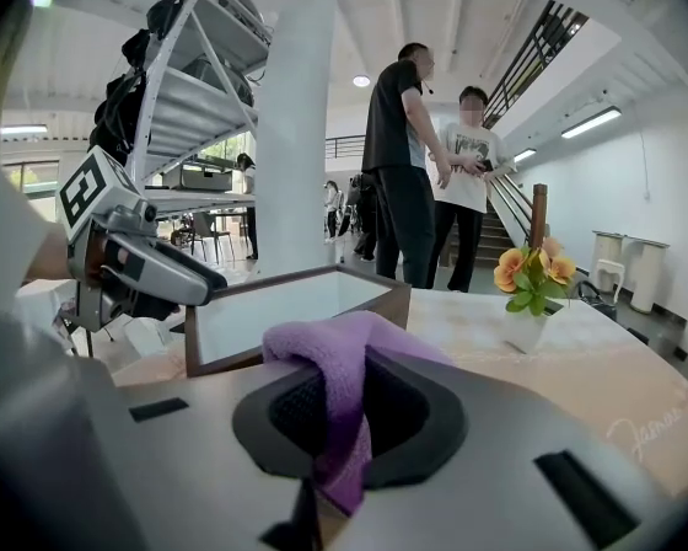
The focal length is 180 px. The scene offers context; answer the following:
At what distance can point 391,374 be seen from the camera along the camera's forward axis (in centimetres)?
7.4

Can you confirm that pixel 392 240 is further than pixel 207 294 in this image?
Yes

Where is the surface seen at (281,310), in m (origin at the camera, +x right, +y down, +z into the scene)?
(-0.078, 0.045, 0.230)

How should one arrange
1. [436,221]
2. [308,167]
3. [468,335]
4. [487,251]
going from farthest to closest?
1. [487,251]
2. [436,221]
3. [308,167]
4. [468,335]

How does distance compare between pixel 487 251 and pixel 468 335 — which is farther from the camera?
pixel 487 251

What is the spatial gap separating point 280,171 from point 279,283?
61.6cm

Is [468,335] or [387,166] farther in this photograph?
[387,166]

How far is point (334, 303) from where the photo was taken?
288 millimetres

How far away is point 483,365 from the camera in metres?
0.19

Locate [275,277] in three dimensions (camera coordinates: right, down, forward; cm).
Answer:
(-8.3, 0.3, 22.1)

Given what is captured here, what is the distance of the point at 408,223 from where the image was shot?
0.81 metres

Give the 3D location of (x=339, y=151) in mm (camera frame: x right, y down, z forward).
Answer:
(-198, -4184, 5537)

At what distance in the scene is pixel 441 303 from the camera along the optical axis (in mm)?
354

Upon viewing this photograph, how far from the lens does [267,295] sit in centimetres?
21.2

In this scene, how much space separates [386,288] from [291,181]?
0.64 meters

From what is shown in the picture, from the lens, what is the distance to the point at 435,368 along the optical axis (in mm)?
71

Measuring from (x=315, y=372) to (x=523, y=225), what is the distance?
352.2 centimetres

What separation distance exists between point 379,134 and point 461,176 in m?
0.65

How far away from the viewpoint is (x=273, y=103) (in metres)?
0.56

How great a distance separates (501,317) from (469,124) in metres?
1.38

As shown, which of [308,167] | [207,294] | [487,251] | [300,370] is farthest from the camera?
[487,251]

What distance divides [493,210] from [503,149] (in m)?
2.57

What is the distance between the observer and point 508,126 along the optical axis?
6.304ft
